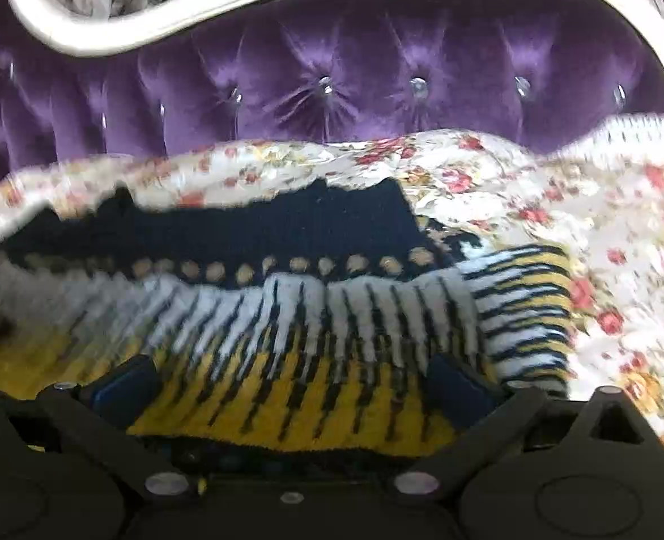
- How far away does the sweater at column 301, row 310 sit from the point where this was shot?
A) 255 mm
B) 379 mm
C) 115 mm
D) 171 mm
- D) 171 mm
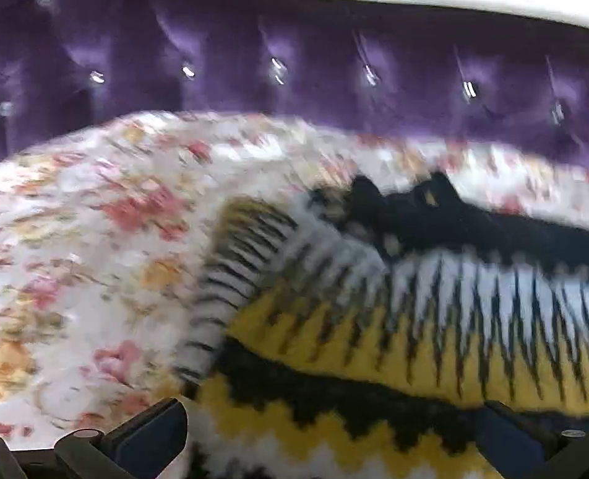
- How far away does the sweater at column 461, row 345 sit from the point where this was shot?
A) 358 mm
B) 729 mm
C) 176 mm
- C) 176 mm
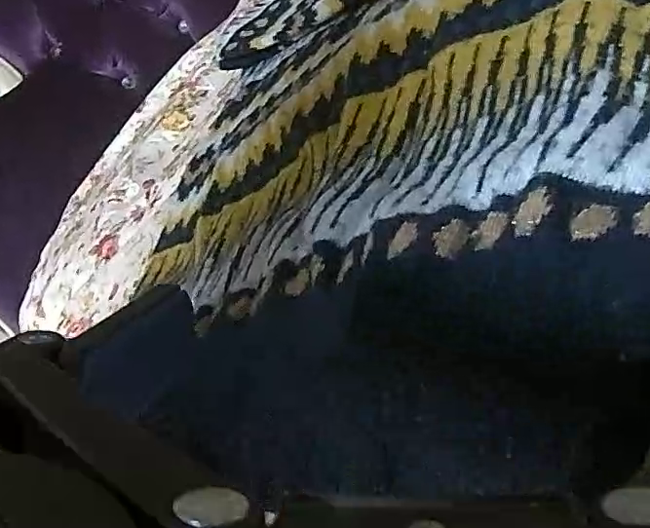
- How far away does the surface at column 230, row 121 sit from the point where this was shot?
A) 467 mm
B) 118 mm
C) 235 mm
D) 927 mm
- A) 467 mm
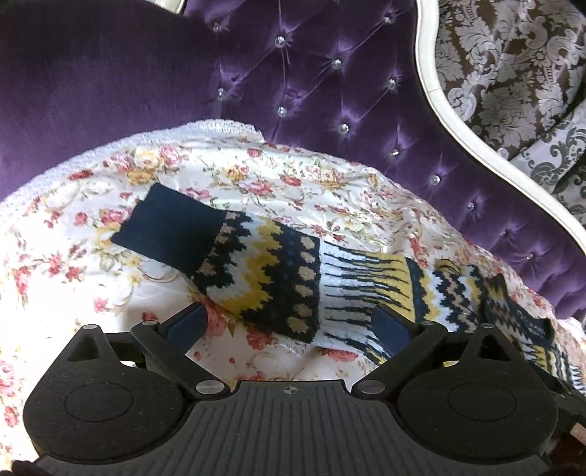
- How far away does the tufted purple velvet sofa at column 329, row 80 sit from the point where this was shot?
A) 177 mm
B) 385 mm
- B) 385 mm
